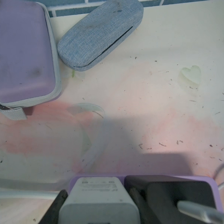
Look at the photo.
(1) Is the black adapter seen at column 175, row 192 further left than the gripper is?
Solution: no
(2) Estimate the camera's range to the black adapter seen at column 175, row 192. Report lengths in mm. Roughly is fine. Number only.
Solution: 83
